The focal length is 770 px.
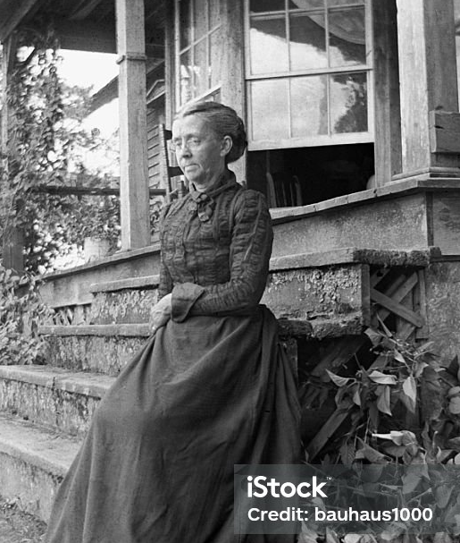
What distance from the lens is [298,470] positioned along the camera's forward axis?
2.18 metres

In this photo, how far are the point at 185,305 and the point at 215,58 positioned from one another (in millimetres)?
3526

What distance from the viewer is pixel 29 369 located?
115 inches

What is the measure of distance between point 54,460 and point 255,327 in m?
0.92

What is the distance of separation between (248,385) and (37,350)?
113cm

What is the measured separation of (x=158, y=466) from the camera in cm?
219

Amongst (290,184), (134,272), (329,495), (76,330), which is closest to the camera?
(329,495)

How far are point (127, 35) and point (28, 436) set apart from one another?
274 centimetres

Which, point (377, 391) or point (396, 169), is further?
point (396, 169)

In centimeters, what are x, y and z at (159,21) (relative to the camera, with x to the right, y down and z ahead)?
(-56, -197, 636)

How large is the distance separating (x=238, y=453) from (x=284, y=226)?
1739 mm

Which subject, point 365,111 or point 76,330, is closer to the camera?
point 76,330

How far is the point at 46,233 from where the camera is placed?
3.50 m

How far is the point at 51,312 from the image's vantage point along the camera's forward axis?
11.1 feet

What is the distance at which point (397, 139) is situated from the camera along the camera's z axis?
196 inches

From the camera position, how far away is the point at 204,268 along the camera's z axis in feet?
7.84

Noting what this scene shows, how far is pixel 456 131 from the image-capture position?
3135 millimetres

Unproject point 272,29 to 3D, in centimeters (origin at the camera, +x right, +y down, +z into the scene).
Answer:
(27, -154, 514)

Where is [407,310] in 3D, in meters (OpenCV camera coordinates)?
(0.64, 0.14, 2.80)

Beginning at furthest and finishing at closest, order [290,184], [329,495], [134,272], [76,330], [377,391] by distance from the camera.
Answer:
[290,184]
[134,272]
[76,330]
[377,391]
[329,495]

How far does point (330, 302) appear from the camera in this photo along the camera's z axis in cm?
273

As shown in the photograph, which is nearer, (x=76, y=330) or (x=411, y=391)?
(x=411, y=391)

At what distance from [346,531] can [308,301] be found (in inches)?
35.8
